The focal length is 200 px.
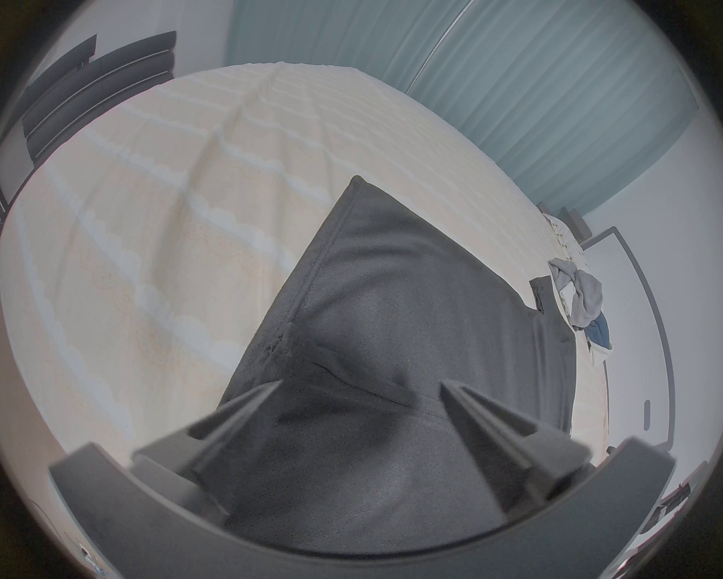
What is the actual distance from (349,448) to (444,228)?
0.25 metres

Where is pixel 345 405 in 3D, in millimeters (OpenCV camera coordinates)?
(-8, 70, 106)

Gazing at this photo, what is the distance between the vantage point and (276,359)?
0.336 ft

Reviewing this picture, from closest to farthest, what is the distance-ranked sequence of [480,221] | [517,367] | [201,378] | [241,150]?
[201,378] < [241,150] < [517,367] < [480,221]

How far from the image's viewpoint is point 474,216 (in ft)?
1.00

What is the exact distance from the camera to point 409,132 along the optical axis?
1.222 ft

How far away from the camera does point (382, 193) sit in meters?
0.19

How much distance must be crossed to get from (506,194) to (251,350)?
85.8cm

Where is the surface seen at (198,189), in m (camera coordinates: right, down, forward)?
(-0.135, -0.083, 0.122)

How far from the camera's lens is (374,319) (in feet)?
0.45

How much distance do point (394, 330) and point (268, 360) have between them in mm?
87

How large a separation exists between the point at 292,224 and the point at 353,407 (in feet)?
0.46

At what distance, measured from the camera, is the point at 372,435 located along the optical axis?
103 mm

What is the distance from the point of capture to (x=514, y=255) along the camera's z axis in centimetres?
33.0

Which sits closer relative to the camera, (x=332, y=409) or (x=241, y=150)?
(x=332, y=409)

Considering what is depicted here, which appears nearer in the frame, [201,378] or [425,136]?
[201,378]

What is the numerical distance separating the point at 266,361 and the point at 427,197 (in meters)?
0.28

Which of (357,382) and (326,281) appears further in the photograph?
(326,281)

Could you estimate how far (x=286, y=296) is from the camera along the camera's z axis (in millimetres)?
120

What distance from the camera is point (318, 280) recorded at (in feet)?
0.44

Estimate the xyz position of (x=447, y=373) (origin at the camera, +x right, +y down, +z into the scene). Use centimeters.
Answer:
(7.2, 7.0, 14.6)

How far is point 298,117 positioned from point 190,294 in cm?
28.5

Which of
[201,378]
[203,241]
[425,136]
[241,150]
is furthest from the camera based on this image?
[425,136]
